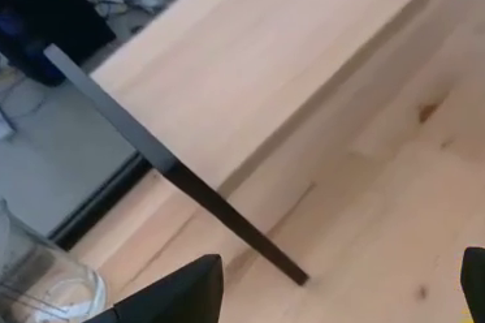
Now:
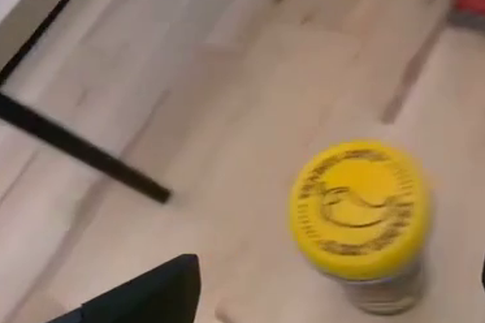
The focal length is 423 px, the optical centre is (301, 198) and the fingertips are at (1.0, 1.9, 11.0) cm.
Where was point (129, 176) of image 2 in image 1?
[272, 253]
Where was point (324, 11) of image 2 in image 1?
[463, 140]
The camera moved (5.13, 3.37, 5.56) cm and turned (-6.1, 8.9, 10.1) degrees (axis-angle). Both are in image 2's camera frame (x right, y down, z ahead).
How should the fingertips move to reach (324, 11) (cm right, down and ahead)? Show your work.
Same point in image 1: (463, 140)
Lens distortion: small
Without the rotation = (463, 140) rotated by (6.1, -8.9, -10.1) degrees = (378, 75)
Disparity in y = 75 - 11 = 64 px
Pixels from centre = 75 - 198 = -123 px
Depth = (focal length · move down - pixels from centre · move ahead) / disparity = (423 · 3.37 - (-123) · 5.56) / 64 = (1425.51 - (-683.88)) / 64 = 2109.39 / 64 = 33.0 cm
Right of the camera = (x - centre x) · depth / focal length = (324 - 301) · 33.0 / 423 = 1.8 cm
Down from the camera = (y - centre y) · depth / focal length = (11 - 198) · 33.0 / 423 = -14.6 cm
Offset = (right, down, depth) - fingertips = (1.8, -14.6, 33.0) - (1.0, 1.9, 11.0) = (0.8, -16.5, 22.0) cm
Would the fingertips close on that exact spot? no
